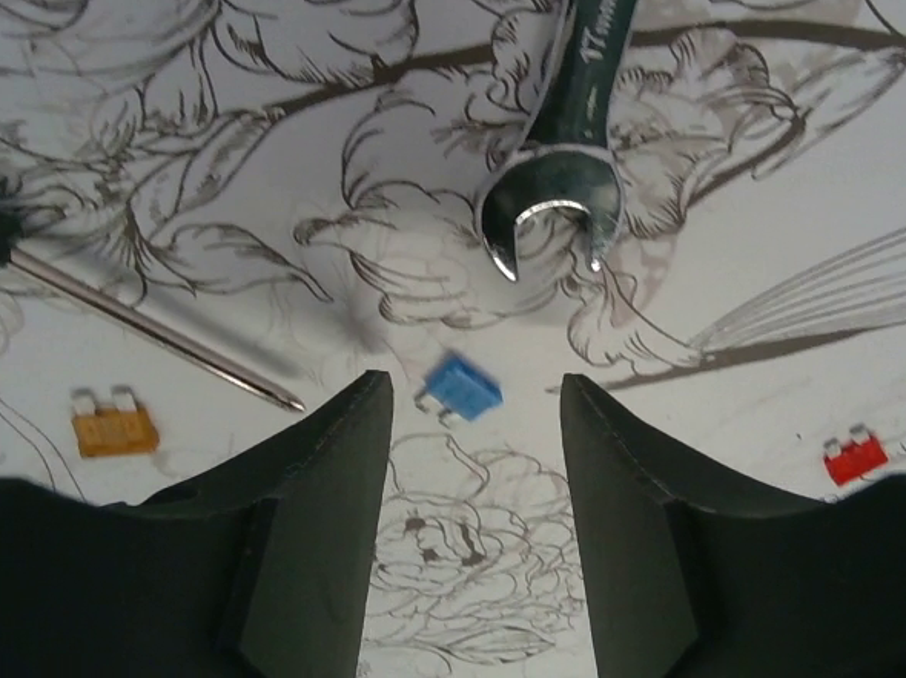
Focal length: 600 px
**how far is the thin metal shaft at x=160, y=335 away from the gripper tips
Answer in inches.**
Estimated at 2.8 in.

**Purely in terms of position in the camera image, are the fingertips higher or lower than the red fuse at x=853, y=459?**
In the camera image, the fingertips appear higher than the red fuse at x=853, y=459.

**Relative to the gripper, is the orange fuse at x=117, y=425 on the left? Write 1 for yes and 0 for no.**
1

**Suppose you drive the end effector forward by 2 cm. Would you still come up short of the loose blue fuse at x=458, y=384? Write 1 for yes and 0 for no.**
0

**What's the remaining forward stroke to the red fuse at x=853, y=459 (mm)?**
10 mm ahead.

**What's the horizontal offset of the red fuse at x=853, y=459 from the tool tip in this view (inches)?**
Probably 5.3 in right.

